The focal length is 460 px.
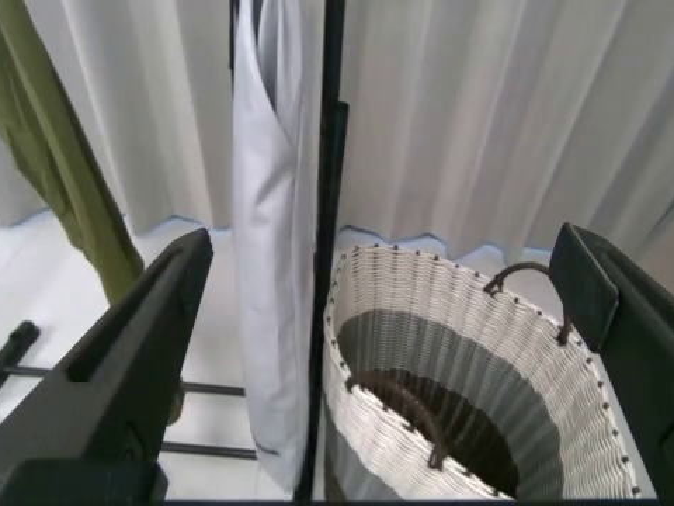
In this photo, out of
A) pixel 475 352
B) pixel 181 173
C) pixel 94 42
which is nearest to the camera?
pixel 475 352

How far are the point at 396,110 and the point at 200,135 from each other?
53.8 cm

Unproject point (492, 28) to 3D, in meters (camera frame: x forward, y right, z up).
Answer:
(1.041, 0.362, 0.523)

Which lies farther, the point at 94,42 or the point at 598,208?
the point at 598,208

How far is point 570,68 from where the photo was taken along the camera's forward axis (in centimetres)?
108.3

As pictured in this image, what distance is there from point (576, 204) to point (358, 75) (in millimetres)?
798

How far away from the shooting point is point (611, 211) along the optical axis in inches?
55.98

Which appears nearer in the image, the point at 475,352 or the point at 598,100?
the point at 475,352

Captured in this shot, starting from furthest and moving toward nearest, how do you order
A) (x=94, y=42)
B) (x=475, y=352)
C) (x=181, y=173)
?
(x=181, y=173) > (x=94, y=42) > (x=475, y=352)

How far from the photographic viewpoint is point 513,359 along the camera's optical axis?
2.569 ft

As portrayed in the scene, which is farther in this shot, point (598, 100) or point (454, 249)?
point (454, 249)

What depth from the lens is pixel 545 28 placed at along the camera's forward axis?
3.350 ft

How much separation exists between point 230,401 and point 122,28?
91.3 centimetres

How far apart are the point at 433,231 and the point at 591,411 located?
90.2 centimetres

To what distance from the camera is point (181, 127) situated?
1250 mm

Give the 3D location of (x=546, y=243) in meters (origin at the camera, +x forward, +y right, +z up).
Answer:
(1.487, 0.698, 0.031)

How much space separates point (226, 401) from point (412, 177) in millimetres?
788

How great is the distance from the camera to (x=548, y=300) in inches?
56.05

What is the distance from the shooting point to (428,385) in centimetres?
93.3

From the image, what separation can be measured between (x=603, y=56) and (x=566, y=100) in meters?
0.128

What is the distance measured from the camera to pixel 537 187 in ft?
4.314

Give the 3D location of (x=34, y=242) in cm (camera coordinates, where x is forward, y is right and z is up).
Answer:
(136.3, -90.5, 3.2)

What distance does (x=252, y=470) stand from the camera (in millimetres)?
921
